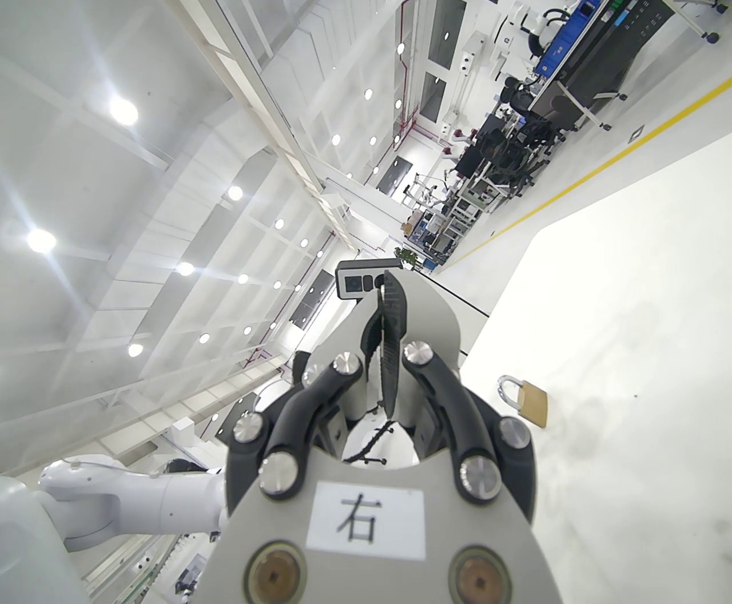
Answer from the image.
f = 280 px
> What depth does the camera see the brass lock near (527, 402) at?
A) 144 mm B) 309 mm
B
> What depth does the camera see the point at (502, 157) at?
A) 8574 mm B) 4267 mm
B
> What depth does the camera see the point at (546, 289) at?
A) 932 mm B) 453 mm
B
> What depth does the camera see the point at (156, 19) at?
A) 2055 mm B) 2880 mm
A
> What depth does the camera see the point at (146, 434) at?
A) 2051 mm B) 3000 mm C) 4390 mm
C
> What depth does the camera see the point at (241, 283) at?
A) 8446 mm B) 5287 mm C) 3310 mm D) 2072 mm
B
